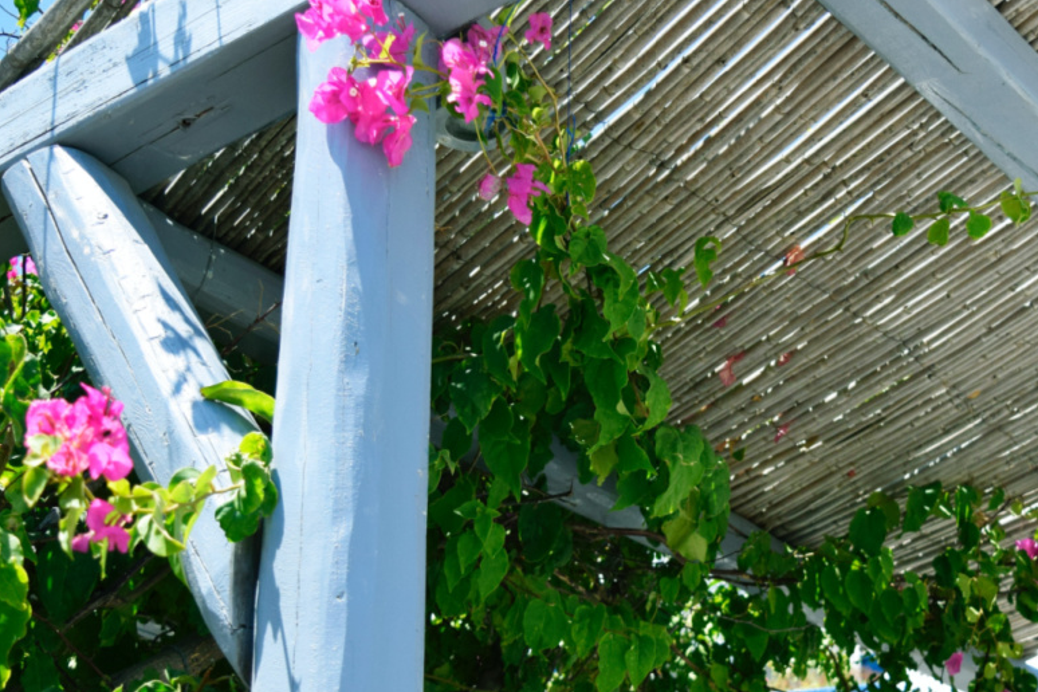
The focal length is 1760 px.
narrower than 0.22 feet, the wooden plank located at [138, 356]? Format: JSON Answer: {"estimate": false}
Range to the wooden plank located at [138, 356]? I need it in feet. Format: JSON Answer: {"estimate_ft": 6}
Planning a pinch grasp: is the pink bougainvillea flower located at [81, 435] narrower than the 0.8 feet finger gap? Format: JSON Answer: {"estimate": true}
